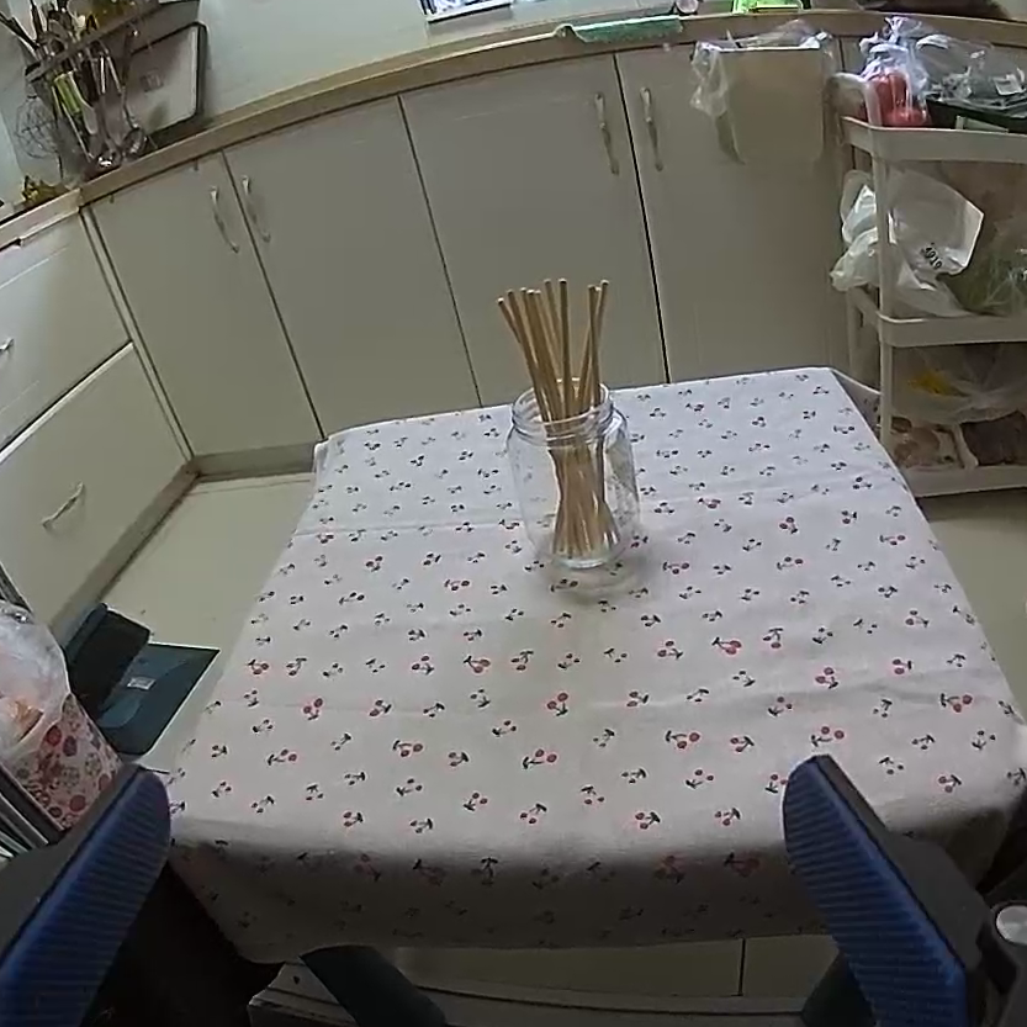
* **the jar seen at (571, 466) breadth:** 8.3 cm.
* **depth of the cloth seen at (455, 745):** 43.3 cm.
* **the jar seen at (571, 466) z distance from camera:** 48.9 cm.
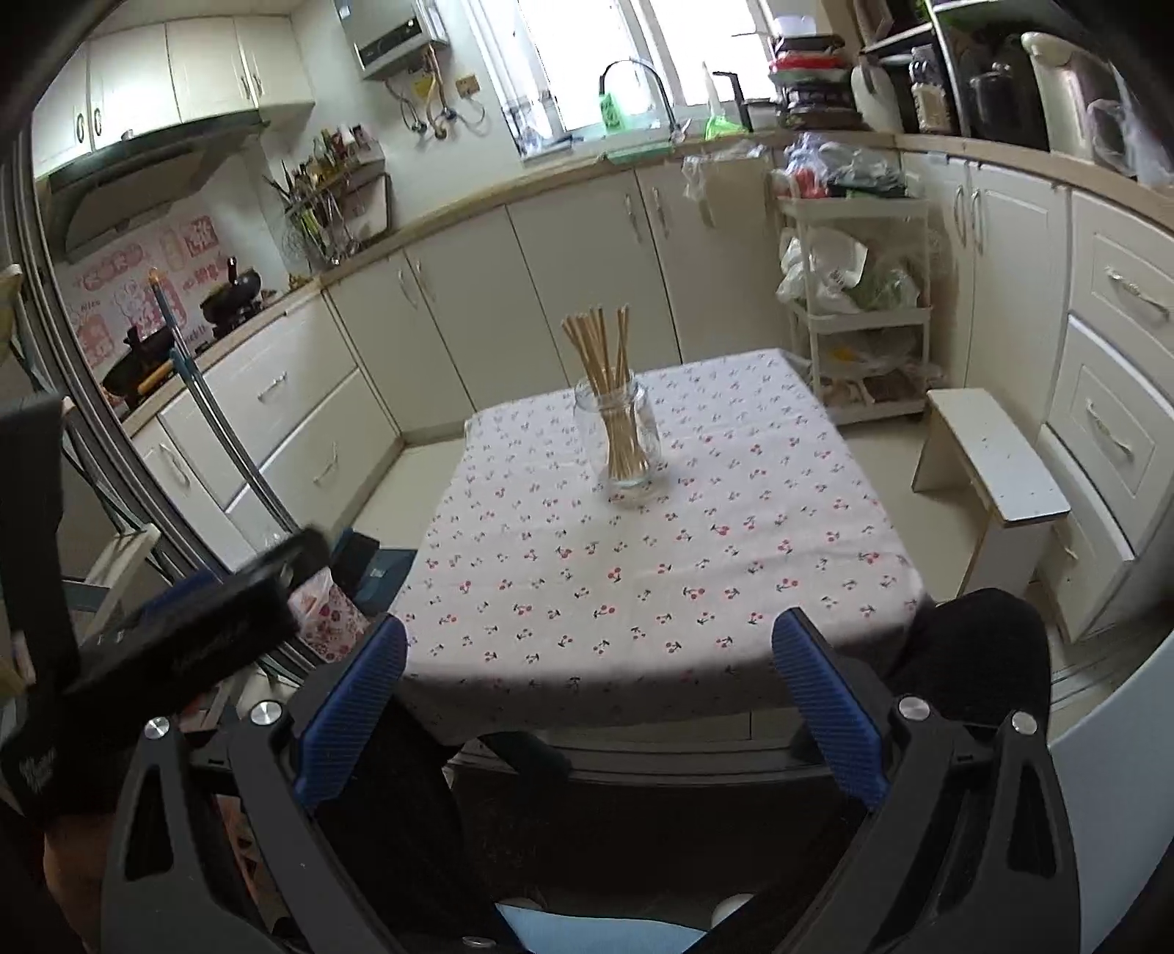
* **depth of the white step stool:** 59.1 cm.
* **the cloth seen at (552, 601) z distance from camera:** 41.1 cm.
